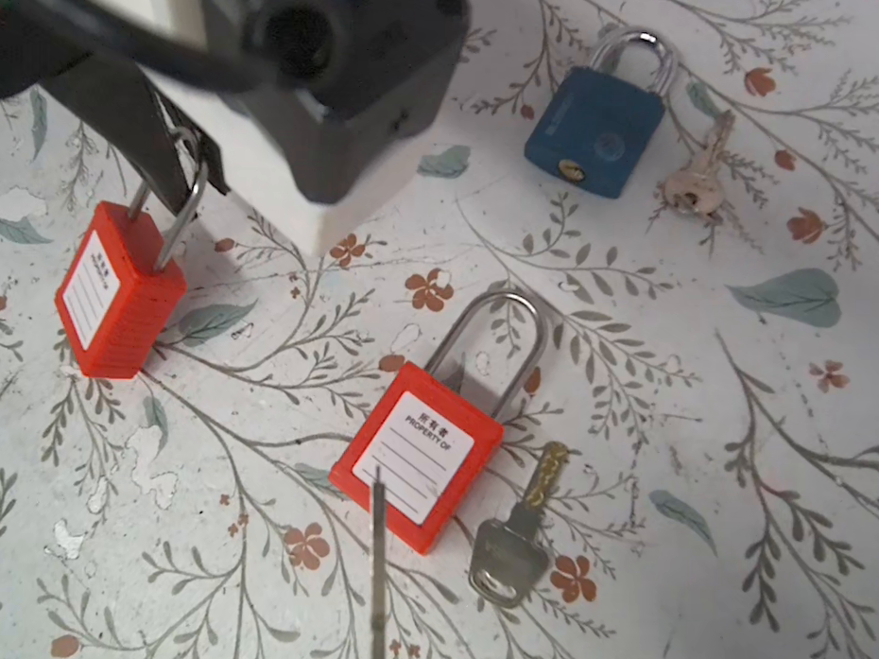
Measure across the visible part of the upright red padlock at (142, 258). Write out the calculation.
Real size: about 3.7 cm
Edges: (87, 232), (185, 278)
Size in the image = sqrt((185 - 87)^2 + (278 - 232)^2) = 108 px
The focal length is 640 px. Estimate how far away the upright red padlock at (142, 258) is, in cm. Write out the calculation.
Distance = focal length * real size / size in the image = 640 * 3.7 / 108 = 21.9 cm
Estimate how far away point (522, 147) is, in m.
0.243
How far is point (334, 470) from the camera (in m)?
0.204
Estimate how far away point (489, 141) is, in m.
0.246
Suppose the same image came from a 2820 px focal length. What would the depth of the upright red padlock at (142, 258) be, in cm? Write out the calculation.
Distance = focal length * real size / size in the image = 2820 * 3.7 / 108 = 96.6 cm
